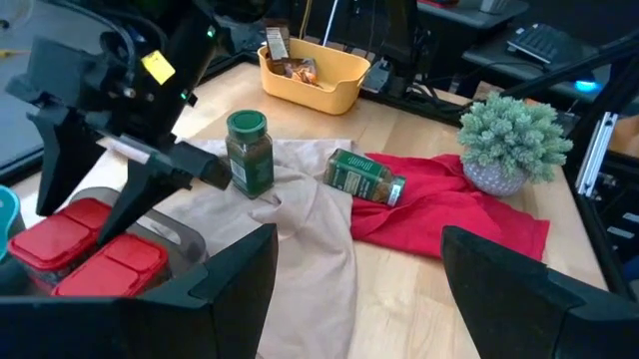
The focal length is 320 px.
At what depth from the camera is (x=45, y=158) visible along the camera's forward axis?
0.258m

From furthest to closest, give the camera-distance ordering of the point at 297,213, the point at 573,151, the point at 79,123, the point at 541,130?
the point at 573,151 > the point at 541,130 > the point at 297,213 > the point at 79,123

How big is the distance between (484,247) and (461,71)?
3.284 feet

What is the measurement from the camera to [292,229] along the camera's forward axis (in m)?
0.357

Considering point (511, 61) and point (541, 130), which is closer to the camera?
point (541, 130)

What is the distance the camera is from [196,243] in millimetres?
265

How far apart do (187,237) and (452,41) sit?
93.1 centimetres

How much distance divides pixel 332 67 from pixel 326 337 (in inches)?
22.76

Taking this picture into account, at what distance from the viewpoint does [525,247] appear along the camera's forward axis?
1.373 ft

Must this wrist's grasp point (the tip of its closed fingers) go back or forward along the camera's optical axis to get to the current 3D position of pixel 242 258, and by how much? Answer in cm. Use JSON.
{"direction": "back", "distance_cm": 3.4}

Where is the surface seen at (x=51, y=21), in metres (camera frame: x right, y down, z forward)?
(-2.573, -1.530, 3.038)

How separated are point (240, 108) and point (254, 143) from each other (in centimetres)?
26.9

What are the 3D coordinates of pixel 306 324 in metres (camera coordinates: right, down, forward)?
(-0.015, 0.131, 0.295)

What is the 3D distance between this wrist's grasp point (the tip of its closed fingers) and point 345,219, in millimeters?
281

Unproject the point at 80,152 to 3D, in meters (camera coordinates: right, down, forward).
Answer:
(-0.207, -0.026, 0.273)

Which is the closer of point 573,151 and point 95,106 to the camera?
point 95,106

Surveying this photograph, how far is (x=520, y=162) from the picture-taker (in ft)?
1.443

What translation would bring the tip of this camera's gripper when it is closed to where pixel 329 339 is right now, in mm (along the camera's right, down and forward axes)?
(-3, 121, 177)

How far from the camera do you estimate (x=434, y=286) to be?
1.183ft

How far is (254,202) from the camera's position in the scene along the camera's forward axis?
1.364 ft

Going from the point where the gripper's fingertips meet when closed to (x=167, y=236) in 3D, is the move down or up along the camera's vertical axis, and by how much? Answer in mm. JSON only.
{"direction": "down", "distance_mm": 29}

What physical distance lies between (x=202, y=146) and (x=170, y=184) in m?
0.236

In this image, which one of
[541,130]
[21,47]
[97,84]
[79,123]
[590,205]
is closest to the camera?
[97,84]

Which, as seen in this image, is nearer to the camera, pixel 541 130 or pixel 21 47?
pixel 541 130

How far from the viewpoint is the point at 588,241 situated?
0.464 metres

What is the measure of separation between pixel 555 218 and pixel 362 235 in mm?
325

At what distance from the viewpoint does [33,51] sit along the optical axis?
20.7 centimetres
